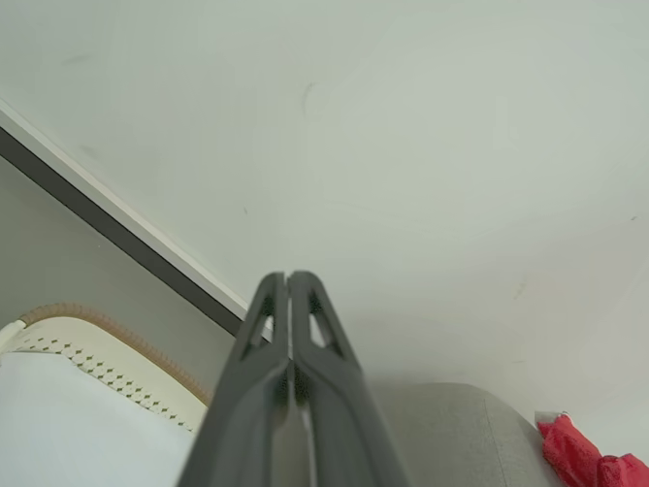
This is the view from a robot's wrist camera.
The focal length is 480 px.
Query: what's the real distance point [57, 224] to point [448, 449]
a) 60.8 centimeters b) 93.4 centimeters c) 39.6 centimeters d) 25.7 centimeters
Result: a
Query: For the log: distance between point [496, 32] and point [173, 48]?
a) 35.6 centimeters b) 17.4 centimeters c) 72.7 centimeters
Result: a
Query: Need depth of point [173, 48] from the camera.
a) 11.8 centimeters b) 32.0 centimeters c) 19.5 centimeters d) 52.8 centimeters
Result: d
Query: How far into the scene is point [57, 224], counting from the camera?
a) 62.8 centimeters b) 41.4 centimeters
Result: a
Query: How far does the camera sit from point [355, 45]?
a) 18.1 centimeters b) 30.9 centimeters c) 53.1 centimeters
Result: c
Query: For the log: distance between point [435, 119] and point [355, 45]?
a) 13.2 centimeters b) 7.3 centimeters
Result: a
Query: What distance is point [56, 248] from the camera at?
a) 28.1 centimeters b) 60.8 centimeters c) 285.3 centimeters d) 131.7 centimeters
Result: b
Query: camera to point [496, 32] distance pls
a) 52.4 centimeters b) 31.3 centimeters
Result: a
